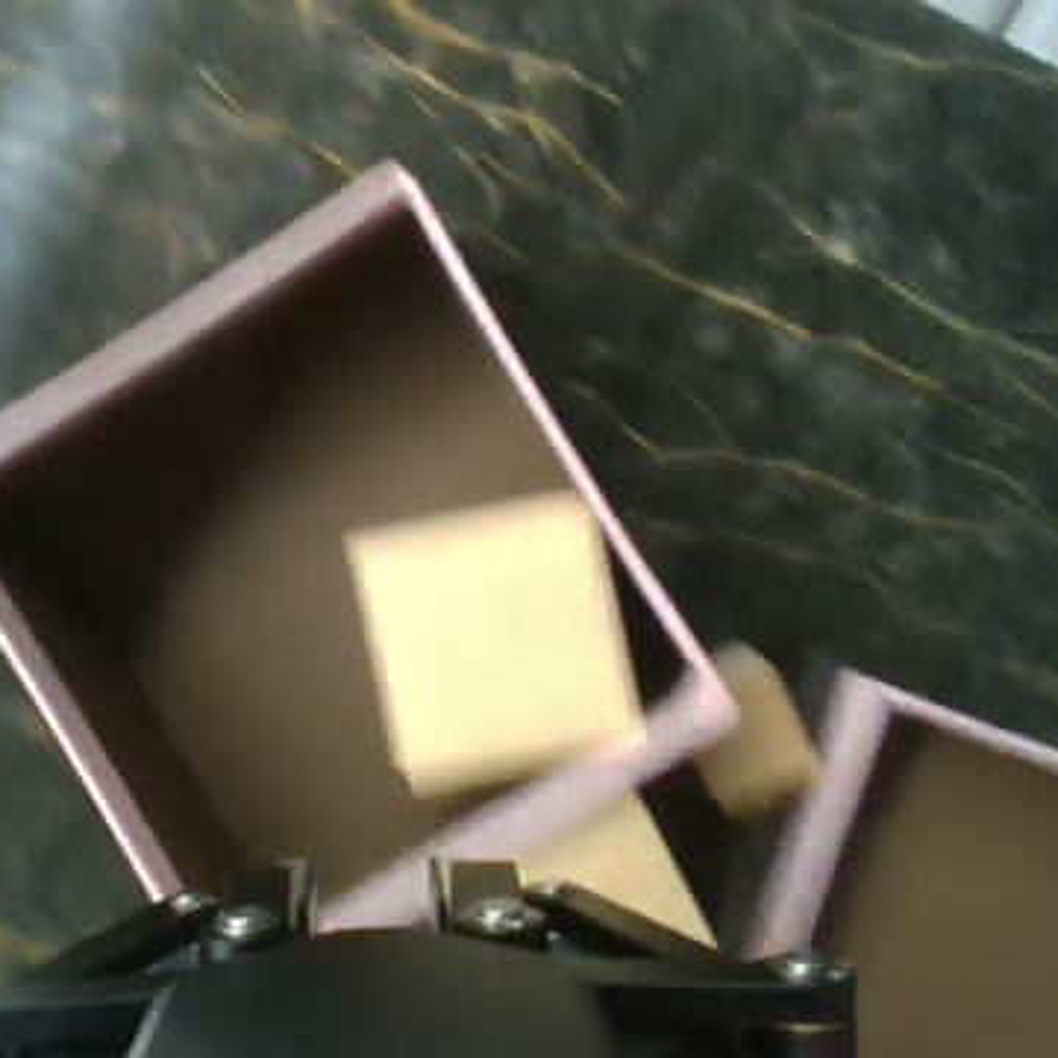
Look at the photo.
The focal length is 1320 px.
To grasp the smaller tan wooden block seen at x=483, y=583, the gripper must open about 6.2 centimetres.
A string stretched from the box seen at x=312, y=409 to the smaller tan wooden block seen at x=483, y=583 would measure 8.7 centimetres.
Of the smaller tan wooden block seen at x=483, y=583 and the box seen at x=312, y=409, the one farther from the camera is the box.
